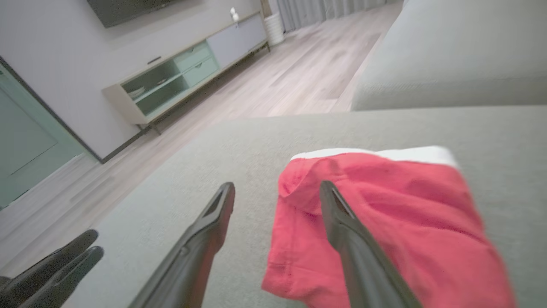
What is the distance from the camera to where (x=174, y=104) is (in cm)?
199.5

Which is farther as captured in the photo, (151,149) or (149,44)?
(149,44)

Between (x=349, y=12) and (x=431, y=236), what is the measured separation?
157.03 inches

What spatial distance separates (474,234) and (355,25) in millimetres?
2989

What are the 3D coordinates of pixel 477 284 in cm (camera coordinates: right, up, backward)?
(10.8, -6.0, -10.6)

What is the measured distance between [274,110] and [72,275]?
137.5cm

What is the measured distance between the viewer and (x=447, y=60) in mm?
438

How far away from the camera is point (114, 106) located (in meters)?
1.819

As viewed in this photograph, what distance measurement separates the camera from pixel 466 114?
10.64 inches

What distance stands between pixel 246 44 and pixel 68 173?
7.960 feet

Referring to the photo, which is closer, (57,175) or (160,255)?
(160,255)

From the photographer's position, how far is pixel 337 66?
5.300ft

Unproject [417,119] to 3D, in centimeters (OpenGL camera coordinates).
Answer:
(20.3, 7.2, -29.4)

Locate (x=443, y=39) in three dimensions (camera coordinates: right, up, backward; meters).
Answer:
(0.411, 0.320, -0.491)

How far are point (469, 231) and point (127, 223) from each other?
0.464 meters

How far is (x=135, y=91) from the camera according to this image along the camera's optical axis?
1.740 meters

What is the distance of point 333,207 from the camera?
8.9 centimetres

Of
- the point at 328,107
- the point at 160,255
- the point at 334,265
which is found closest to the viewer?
the point at 334,265

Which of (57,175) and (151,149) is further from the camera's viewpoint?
(57,175)

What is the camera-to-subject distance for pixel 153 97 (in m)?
1.886

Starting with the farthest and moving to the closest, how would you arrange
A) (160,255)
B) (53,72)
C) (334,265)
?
(53,72) → (160,255) → (334,265)

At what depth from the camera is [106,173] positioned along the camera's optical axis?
165.5 cm

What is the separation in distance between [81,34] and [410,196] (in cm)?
243.0
